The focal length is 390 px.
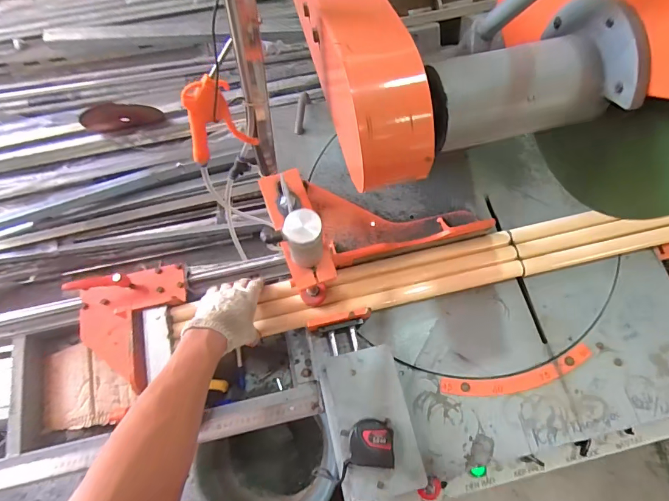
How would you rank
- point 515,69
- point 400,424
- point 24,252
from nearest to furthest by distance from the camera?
point 515,69
point 400,424
point 24,252

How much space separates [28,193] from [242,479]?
1258 millimetres

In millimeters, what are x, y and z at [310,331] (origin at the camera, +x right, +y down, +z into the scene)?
(-40, 134, 653)

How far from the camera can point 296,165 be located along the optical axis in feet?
2.490

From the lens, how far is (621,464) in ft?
3.888

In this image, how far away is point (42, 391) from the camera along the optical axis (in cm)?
72.0

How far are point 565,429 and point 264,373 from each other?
0.506 metres

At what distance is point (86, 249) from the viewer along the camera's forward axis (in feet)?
4.316

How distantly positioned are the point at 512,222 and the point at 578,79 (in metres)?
0.380

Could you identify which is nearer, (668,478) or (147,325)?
(147,325)

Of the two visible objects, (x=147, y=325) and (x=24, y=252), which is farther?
(x=24, y=252)

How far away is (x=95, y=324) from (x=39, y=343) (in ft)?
0.590

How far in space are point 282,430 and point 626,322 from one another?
93.8cm

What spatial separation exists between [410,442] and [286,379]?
0.858ft

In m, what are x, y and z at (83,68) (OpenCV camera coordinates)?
(-0.938, -0.679, 1.469)

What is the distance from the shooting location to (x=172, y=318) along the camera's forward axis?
64.2 cm

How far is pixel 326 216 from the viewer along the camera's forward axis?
71.4 centimetres

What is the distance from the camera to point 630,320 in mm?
649

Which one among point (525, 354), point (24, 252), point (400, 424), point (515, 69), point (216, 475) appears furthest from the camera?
point (24, 252)

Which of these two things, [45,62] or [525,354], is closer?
[525,354]

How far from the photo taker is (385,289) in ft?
2.190

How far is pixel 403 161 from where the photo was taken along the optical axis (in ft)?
1.126

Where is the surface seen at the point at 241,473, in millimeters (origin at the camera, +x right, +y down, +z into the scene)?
(-274, 658, 1163)
